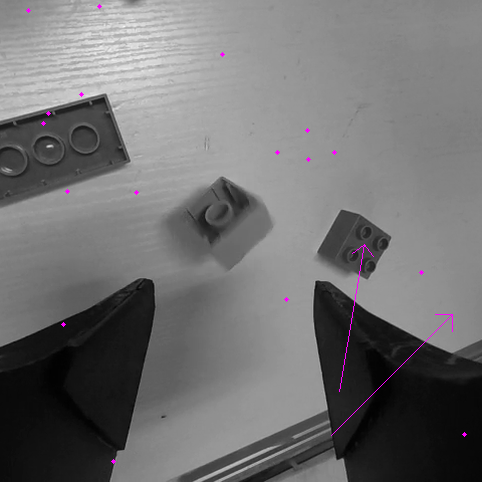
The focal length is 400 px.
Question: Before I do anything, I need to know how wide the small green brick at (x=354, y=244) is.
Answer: 3.7 centimetres.

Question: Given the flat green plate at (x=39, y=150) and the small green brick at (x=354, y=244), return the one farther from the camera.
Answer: The small green brick.

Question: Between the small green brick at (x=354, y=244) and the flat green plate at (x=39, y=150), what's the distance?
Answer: 17.7 centimetres.

